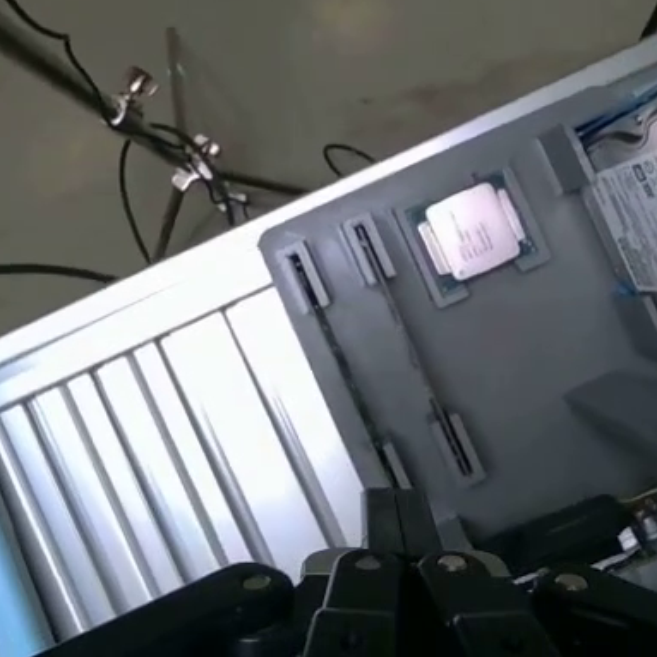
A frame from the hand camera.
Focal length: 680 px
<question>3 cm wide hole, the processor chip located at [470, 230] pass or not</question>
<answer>Nope.</answer>
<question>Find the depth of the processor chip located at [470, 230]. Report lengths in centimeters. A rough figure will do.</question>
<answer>35 cm.</answer>
